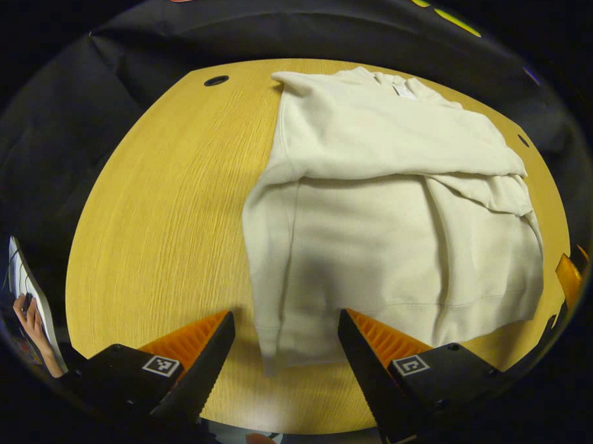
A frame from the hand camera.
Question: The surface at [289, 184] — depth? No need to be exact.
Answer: Roughly 18 cm from the viewpoint.

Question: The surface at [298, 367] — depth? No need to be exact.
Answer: Roughly 13 cm from the viewpoint.

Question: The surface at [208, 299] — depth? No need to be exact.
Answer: Roughly 15 cm from the viewpoint.

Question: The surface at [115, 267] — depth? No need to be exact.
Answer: Roughly 16 cm from the viewpoint.

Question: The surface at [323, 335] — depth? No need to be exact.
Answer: Roughly 14 cm from the viewpoint.

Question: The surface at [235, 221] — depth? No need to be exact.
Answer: Roughly 18 cm from the viewpoint.

